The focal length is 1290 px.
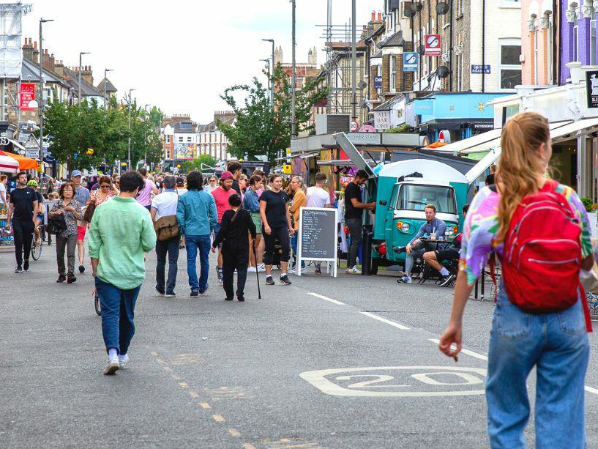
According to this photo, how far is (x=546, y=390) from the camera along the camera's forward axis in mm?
5292

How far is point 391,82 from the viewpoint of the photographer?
226 ft

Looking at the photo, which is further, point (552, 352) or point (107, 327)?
point (107, 327)

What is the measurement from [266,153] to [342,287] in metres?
55.9

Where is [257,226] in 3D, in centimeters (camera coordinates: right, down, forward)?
(-77, 4, 2377)

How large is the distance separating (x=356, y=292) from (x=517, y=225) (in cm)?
1476

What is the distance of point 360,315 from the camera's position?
16.0 meters

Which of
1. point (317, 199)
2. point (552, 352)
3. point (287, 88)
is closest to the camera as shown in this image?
point (552, 352)

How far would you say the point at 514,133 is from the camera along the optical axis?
17.5ft

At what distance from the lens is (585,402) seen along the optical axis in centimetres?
925

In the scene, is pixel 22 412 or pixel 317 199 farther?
pixel 317 199

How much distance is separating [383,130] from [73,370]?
145 feet

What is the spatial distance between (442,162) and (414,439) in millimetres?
18863

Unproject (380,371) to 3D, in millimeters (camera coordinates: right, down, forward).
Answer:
(682, 1233, 10804)

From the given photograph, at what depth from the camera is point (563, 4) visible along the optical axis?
125 feet

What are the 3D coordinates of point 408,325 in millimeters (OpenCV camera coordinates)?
(1267, 1165, 14850)

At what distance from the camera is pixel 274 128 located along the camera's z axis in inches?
2960

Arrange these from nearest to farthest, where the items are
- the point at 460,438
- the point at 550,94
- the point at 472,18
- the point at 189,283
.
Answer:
1. the point at 460,438
2. the point at 189,283
3. the point at 550,94
4. the point at 472,18

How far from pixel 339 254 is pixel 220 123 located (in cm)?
4757

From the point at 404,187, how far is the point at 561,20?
15.3 m

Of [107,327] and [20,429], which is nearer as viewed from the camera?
[20,429]

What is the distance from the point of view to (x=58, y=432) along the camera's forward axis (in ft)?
27.2

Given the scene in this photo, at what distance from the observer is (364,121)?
77.8 metres
